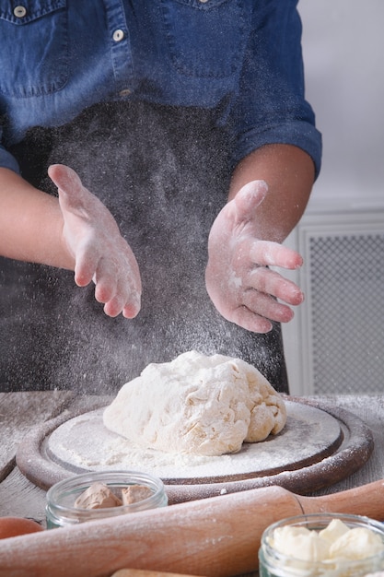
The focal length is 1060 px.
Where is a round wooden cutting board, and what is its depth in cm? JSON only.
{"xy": [199, 476], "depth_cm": 95.1}
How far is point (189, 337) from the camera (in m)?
1.50
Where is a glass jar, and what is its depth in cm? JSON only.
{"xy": [113, 483], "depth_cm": 85.2}
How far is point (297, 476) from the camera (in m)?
0.94
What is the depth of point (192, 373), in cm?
108.4
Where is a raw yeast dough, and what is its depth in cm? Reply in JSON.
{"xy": [197, 406], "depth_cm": 103.0}
